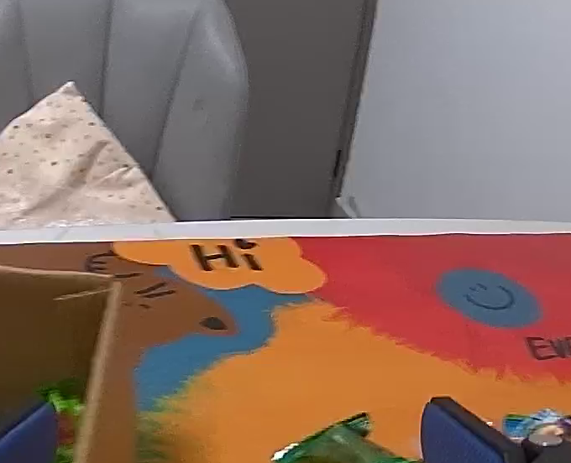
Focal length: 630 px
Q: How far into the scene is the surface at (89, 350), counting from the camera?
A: 0.273 m.
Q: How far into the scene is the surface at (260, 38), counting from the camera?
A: 1.925 m.
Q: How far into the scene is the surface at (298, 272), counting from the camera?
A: 0.499 m.
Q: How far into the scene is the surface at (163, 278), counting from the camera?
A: 0.462 m.
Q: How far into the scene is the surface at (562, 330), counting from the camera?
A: 0.478 m.
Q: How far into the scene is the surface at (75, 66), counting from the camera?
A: 0.972 m.
